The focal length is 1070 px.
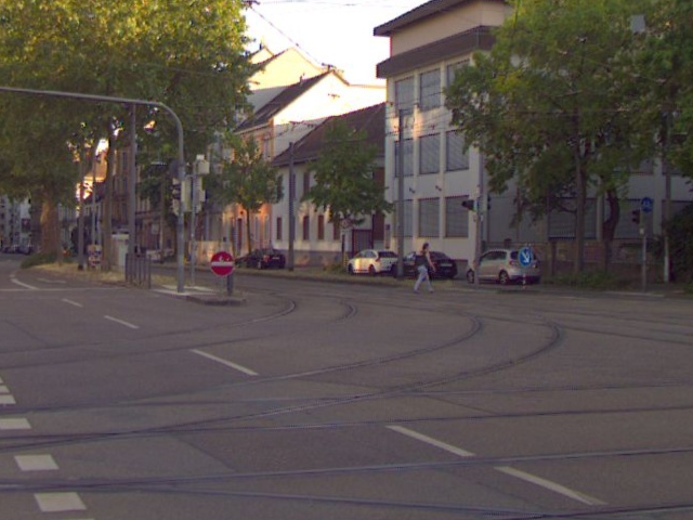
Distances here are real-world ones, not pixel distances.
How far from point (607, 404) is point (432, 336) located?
805 cm

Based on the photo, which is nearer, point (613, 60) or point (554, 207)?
point (613, 60)

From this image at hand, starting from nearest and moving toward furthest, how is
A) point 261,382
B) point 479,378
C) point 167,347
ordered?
point 261,382, point 479,378, point 167,347

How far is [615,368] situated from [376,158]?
53.5 meters

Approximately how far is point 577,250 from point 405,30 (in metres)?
21.5

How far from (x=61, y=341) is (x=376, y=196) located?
2048 inches

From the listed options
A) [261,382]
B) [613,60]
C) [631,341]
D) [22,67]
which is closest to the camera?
[261,382]

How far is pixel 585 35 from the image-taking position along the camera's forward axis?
4407cm

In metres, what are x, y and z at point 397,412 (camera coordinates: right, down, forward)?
(0.43, 1.33, 10.07)

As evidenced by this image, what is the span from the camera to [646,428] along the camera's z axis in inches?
378

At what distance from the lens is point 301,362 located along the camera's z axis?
46.4ft

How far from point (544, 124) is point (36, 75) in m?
20.7

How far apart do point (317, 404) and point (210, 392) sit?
133 cm

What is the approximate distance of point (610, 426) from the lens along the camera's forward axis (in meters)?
9.71

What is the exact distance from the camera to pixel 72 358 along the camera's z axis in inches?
552

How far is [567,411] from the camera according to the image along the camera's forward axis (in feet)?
34.6

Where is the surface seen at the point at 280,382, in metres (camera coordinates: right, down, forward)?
(-0.75, 1.31, 11.99)

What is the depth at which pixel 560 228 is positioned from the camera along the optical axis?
2501 inches

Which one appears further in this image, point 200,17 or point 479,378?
point 200,17

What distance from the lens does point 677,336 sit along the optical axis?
66.6ft

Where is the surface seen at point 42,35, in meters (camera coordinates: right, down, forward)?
(-11.97, -8.58, 40.99)

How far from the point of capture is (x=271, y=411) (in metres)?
9.94

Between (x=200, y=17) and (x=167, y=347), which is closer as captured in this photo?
(x=167, y=347)
